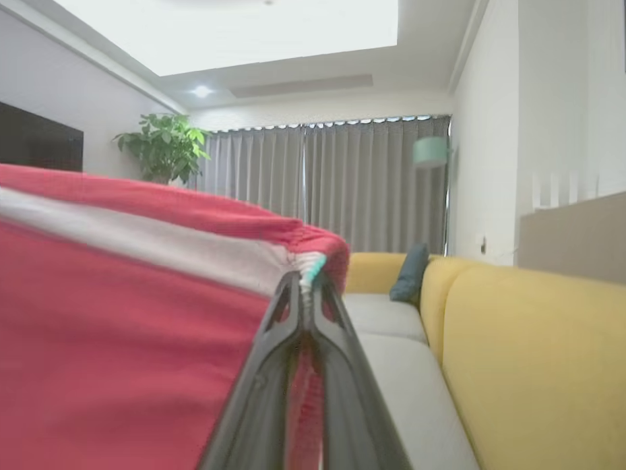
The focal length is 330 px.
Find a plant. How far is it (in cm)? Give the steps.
Position in the image: (166, 145)
Opposite edges: (141, 168), (191, 127)
Apparent span = √((191 − 141)² + (168 − 127)²) = 65 px
Actual span ≈ 65.1 cm
Depth = focal length × actual span / apparent span = 330 × 65.1 / 65 = 330.5 cm
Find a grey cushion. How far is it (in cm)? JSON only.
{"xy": [402, 363], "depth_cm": 106.8}
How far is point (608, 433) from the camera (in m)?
0.315
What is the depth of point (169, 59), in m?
3.054
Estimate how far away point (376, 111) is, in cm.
359.8
